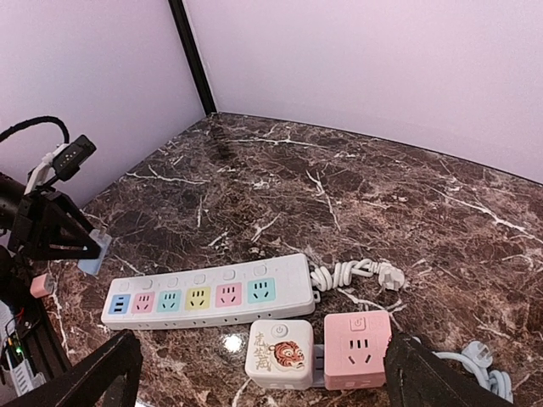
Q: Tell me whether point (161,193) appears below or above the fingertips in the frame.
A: above
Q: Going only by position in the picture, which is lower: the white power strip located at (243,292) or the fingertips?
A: the fingertips
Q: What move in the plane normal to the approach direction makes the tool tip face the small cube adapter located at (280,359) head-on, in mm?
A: right: 14 mm, down: 127 mm
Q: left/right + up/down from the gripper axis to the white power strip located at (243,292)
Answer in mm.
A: left: 25 mm, down: 161 mm
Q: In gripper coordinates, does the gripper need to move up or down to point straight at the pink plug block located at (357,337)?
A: down
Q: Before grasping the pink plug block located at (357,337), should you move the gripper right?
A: yes
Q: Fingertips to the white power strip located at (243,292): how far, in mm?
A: approx. 262 mm
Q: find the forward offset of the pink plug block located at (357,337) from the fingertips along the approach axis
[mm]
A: approx. 90 mm
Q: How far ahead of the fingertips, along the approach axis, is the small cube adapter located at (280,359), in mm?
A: approx. 82 mm
